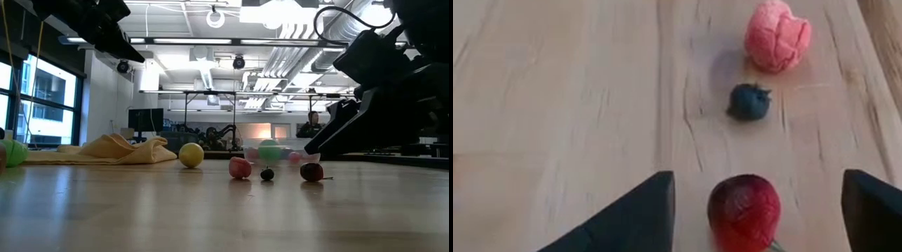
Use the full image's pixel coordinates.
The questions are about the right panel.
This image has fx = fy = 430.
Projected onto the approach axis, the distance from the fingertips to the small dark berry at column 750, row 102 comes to 2.3 inches.
